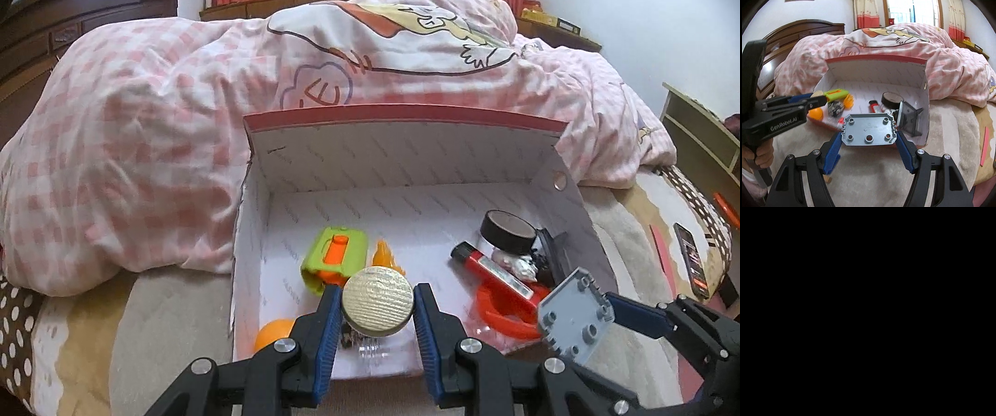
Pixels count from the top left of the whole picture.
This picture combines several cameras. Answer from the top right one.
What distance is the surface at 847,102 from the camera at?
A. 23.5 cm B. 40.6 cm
A
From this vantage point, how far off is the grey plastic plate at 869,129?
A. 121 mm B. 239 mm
A
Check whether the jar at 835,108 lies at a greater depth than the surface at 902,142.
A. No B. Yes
B
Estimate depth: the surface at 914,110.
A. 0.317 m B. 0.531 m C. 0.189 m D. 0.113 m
C
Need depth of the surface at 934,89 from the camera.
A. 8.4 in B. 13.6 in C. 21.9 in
A
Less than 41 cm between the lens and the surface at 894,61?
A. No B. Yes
B
